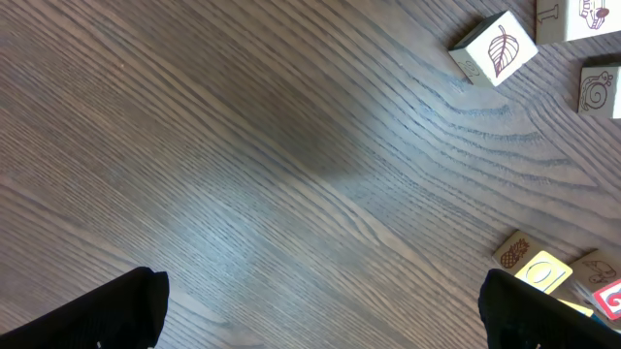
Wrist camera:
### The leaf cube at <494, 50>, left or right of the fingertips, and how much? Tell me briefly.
About 104 mm to the right, I think.

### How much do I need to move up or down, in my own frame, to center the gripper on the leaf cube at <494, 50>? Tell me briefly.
Go 58 mm up.

